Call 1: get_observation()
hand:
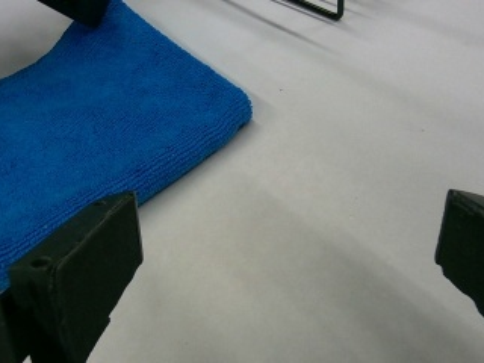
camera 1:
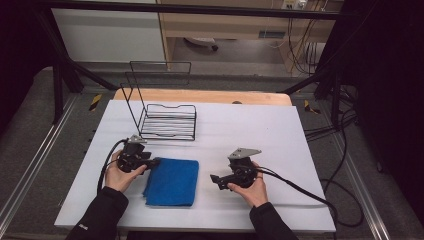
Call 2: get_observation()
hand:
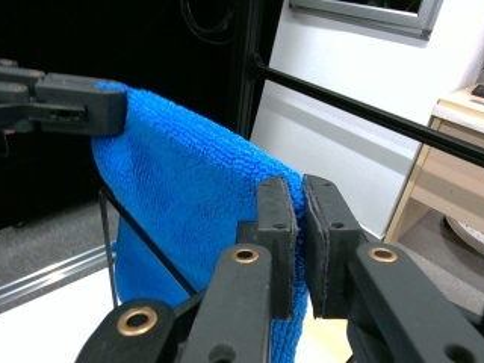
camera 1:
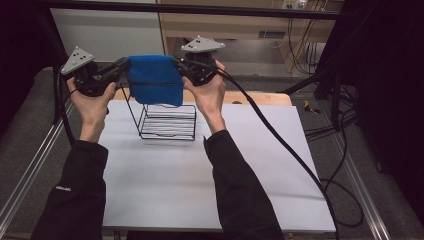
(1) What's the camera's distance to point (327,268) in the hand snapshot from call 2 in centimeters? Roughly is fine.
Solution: The depth of point (327,268) in the hand snapshot from call 2 is 8 cm.
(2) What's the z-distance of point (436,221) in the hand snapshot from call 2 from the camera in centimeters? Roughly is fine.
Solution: The camera sees point (436,221) in the hand snapshot from call 2 at a depth of 171 cm.
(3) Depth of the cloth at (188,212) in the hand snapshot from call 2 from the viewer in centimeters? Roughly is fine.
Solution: The depth at the cloth at (188,212) in the hand snapshot from call 2 is 17 cm.
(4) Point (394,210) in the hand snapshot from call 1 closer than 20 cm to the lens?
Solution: yes
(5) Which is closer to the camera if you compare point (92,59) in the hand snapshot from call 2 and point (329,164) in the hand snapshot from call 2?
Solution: From the camera's viewpoint, the closer of point (92,59) in the hand snapshot from call 2 and point (329,164) in the hand snapshot from call 2 is point (92,59) in the hand snapshot from call 2.
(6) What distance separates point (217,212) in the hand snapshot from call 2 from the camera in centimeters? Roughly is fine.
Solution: The distance between the camera and point (217,212) in the hand snapshot from call 2 comes out to 15 cm.
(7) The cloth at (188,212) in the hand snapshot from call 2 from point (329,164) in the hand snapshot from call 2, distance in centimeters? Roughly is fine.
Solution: Straight-line distance, the cloth at (188,212) in the hand snapshot from call 2 to point (329,164) in the hand snapshot from call 2: 145 cm.
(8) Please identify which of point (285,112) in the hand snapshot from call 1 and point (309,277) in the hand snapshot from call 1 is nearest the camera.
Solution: Of the two, point (285,112) in the hand snapshot from call 1 and point (309,277) in the hand snapshot from call 1, the one nearest the camera is point (309,277) in the hand snapshot from call 1.
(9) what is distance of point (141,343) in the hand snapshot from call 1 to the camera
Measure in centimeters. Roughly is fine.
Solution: From where the picture was taken, point (141,343) in the hand snapshot from call 1 is about 13 cm away.
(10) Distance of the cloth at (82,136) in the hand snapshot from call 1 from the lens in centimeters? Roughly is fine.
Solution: The distance between the camera and the cloth at (82,136) in the hand snapshot from call 1 comes out to 19 cm.
